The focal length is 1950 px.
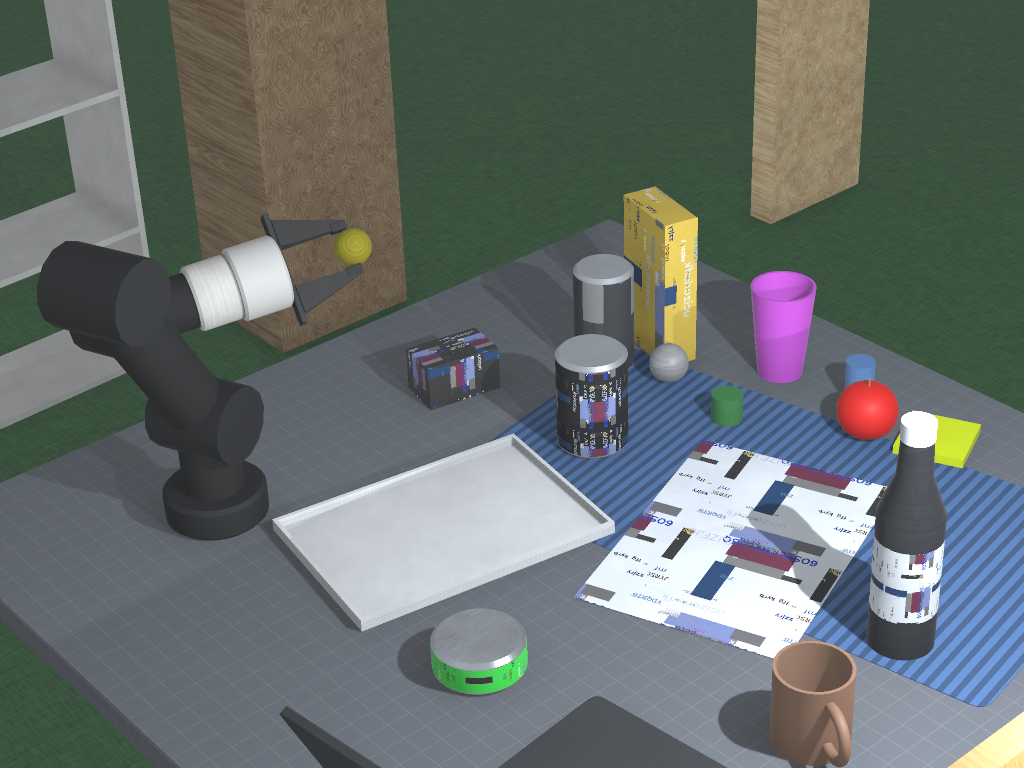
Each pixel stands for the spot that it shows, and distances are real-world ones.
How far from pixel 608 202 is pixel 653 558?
2.361 m

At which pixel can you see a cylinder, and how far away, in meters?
(727, 405), 2.034 meters

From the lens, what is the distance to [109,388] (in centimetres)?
356.7

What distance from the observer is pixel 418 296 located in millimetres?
3824

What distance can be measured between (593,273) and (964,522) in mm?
477

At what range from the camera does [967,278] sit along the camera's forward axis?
12.497 feet

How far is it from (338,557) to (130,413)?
170.5 cm

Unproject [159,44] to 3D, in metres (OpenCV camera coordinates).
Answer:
(-0.909, -0.875, 5.023)

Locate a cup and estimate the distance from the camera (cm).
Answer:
(781, 323), 207.2 cm

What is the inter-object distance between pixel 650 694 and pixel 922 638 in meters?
0.244

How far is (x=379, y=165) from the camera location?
3627 mm

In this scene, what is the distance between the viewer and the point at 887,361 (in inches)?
84.67

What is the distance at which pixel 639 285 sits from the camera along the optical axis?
2153 millimetres

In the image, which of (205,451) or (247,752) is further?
(205,451)

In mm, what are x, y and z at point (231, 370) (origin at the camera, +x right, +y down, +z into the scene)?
(-519, -25, 3607)

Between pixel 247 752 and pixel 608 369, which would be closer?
pixel 247 752

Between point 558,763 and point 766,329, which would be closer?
point 558,763

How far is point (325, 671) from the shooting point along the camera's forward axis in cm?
173.1

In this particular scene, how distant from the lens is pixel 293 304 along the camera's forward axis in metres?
2.049
